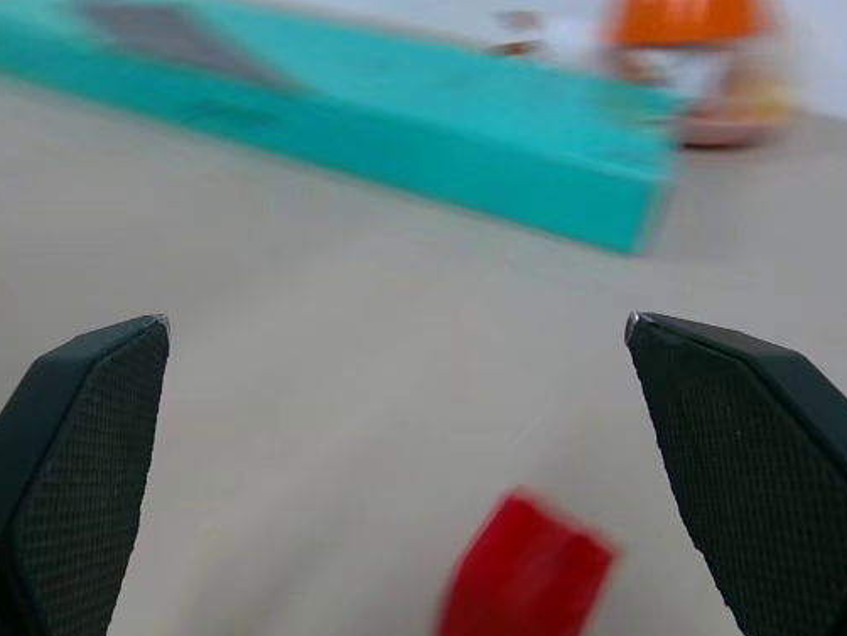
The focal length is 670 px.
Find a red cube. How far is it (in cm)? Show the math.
Position in the image: (525, 603)
Opposite edges: (460, 561), (586, 621)
Size in pixels = √((586 - 460)² + (621 - 561)²) = 140 px
True size ≈ 2.9 cm
Depth = focal length · true size / size in pixels = 670 · 2.9 / 140 = 13.9 cm
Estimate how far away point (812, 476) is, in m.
0.063
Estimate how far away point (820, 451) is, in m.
0.063
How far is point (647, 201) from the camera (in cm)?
32.1
